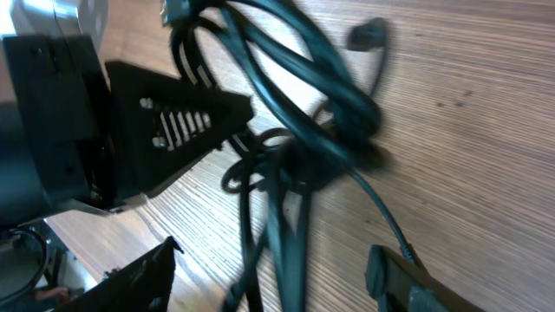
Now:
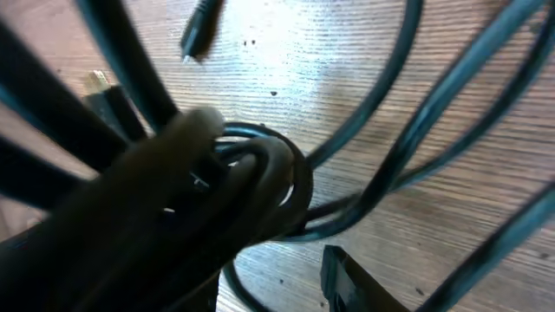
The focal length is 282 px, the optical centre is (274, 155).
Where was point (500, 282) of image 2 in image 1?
[404, 214]
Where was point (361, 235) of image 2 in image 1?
[344, 184]
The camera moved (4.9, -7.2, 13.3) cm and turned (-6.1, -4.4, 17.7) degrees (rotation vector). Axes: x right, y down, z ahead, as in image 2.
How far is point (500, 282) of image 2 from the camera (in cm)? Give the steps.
Same point in image 1: (404, 214)
Lens distortion: small
Without the rotation = (404, 214) rotated by (6.1, 4.4, -17.7) degrees = (437, 139)
Shift in y = 139 - 282 = -143 px
Pixels from centre = 139 - 155 = -16 px
Depth = (focal length * move down - pixels from centre * move ahead) / shift = (282 * (-7.2) - (-16) * 13.3) / (-143) = (-2030.4 - (-212.8)) / (-143) = -1817.6 / (-143) = 12.7 cm
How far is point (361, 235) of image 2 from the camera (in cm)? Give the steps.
Same point in image 1: (344, 184)
Lens distortion: small
Without the rotation = (344, 184) rotated by (6.1, 4.4, -17.7) degrees = (368, 128)
Shift in y = 128 - 235 = -107 px
Pixels from centre = 128 - 155 = -27 px
Depth = (focal length * move down - pixels from centre * move ahead) / shift = (282 * (-7.2) - (-27) * 13.3) / (-107) = (-2030.4 - (-359.1)) / (-107) = -1671.3 / (-107) = 15.6 cm
